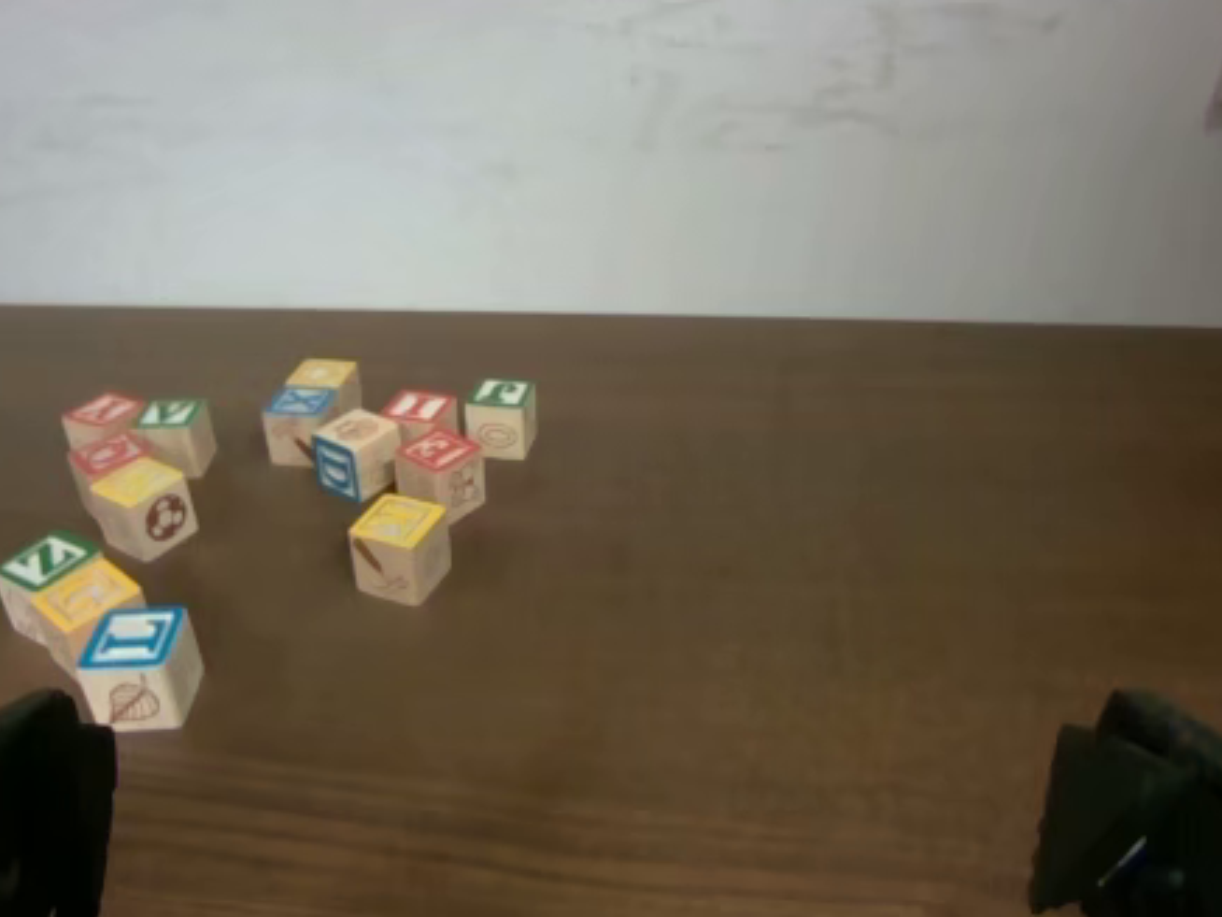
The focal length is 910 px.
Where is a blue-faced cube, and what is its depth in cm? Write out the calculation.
Location: (138, 671)
Endpoints: (77, 668), (203, 668)
Size in pixels = 203 − 77 = 126 px
Actual size ≈ 4.2 cm
Distance from the camera = focal length × actual size / size in pixels = 910 × 4.2 / 126 = 30.3 cm
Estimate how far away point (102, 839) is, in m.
0.092
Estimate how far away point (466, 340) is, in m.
0.593
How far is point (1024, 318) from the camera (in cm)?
59.9
